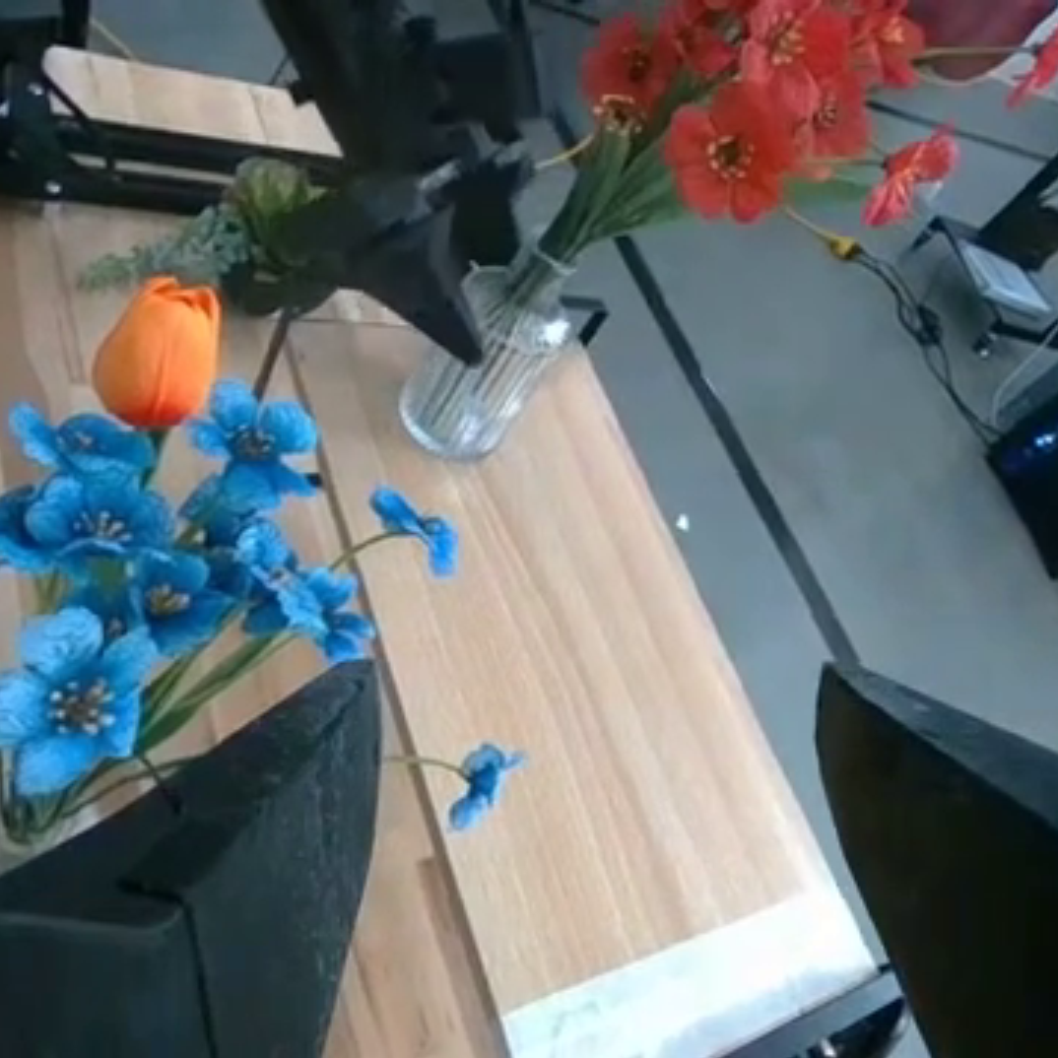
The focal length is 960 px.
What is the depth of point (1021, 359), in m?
3.385
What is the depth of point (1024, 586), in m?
2.623
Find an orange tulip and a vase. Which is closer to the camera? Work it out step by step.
Orange tulip: at (155, 370), depth: about 27.1 cm
Vase: at (462, 400), depth: about 49.0 cm
Depths: 27.1 < 49.0
Answer: orange tulip
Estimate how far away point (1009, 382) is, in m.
3.286
